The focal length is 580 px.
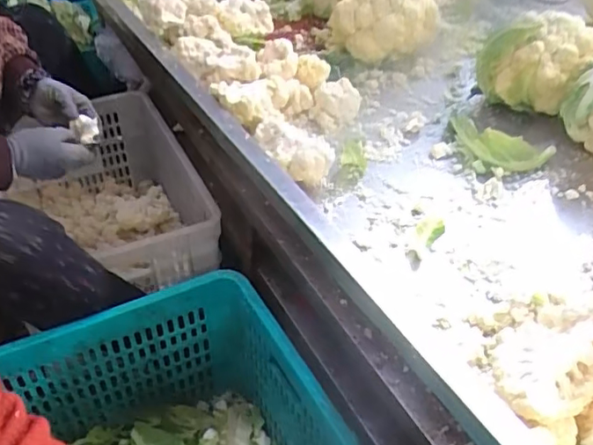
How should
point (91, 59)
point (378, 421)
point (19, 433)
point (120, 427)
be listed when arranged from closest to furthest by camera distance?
point (19, 433)
point (378, 421)
point (120, 427)
point (91, 59)

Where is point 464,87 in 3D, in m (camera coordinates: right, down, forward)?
(0.282, -0.226, 1.029)

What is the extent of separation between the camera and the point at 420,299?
25.64 inches

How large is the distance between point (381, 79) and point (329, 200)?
0.407 metres

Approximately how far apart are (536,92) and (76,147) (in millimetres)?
691

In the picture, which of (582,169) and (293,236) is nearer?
(293,236)

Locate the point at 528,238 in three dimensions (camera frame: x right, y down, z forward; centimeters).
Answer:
(29.2, 2.2, 75.7)

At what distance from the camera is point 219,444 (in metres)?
0.836

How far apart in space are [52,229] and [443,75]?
0.729 m

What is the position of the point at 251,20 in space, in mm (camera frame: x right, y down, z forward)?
(-81, -351, 1047)

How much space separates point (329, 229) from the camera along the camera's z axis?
626 mm

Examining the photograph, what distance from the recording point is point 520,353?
50.3 centimetres

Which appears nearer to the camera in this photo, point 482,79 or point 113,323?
point 113,323

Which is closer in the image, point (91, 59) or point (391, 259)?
point (391, 259)

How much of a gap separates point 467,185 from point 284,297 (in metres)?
0.298

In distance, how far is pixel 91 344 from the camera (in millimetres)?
750

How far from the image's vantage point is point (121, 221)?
3.589ft

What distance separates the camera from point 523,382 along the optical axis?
484 mm

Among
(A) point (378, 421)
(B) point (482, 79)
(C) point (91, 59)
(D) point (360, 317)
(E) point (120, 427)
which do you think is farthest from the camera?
(C) point (91, 59)

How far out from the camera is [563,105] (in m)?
0.891

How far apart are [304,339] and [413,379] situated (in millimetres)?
259

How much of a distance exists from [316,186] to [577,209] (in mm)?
348

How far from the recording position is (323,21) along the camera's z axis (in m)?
1.180
